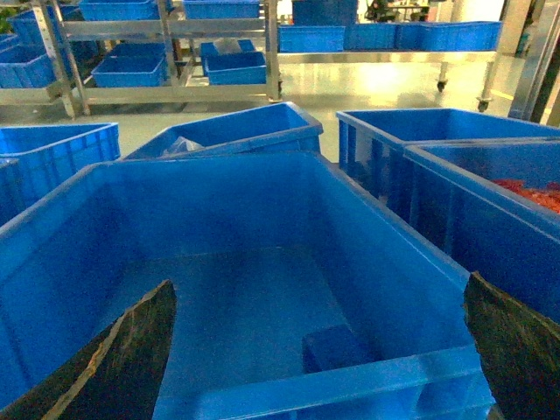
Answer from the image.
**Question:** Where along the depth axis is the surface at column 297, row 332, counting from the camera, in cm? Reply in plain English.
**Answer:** From the viewpoint of this photo, the surface at column 297, row 332 is 38.9 cm away.

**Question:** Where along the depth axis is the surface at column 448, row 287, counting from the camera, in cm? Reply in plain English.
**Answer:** From the viewpoint of this photo, the surface at column 448, row 287 is 20.8 cm away.

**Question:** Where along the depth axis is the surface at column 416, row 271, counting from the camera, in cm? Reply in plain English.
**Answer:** From the viewpoint of this photo, the surface at column 416, row 271 is 24.0 cm away.

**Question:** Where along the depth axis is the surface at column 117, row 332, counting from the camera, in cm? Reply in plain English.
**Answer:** From the viewpoint of this photo, the surface at column 117, row 332 is 7.5 cm away.

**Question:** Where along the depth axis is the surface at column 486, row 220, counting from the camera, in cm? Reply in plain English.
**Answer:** From the viewpoint of this photo, the surface at column 486, row 220 is 35.1 cm away.

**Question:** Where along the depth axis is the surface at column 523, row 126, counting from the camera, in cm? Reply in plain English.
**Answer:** From the viewpoint of this photo, the surface at column 523, row 126 is 72.8 cm away.

